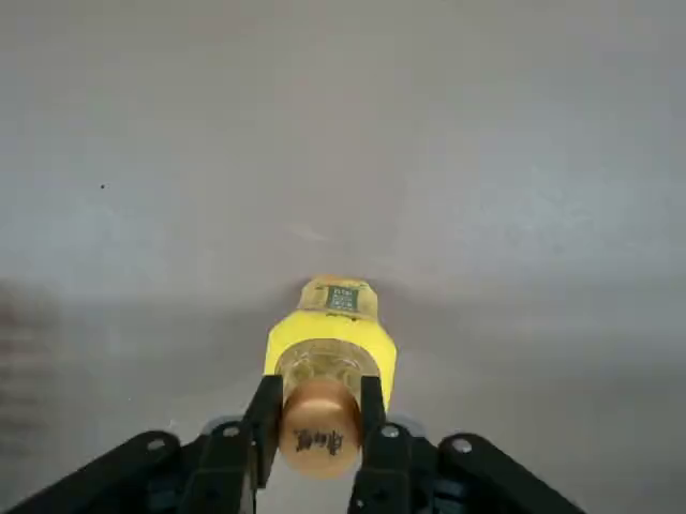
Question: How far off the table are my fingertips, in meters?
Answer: 0.218 metres

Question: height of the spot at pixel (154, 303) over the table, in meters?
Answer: 0.000 metres

